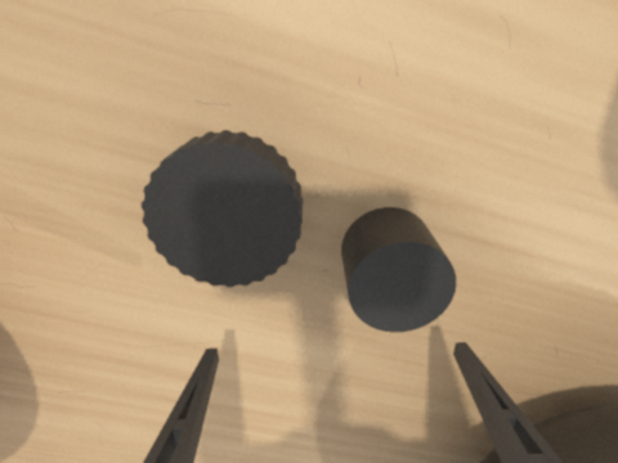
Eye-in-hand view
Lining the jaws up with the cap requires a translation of 32mm to the left and 46mm up.
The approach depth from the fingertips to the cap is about 10mm.
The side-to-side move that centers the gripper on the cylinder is 16mm to the right.
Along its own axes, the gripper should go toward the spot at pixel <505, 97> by 51mm to the right and 74mm up.
